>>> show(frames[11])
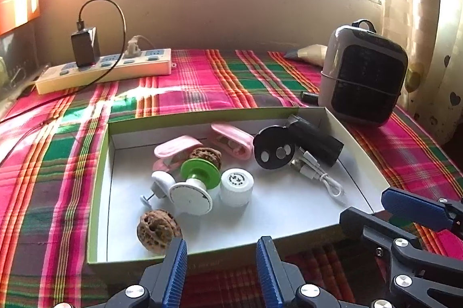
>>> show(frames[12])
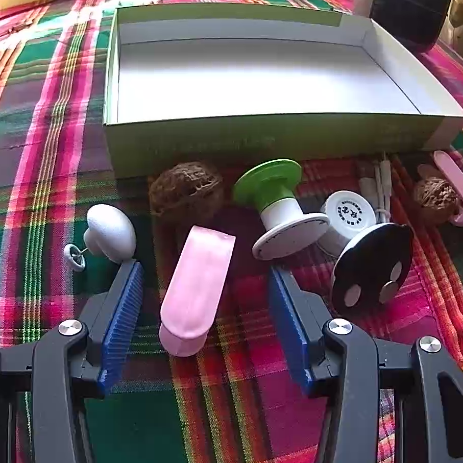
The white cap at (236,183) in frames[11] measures 1.0 inches across.
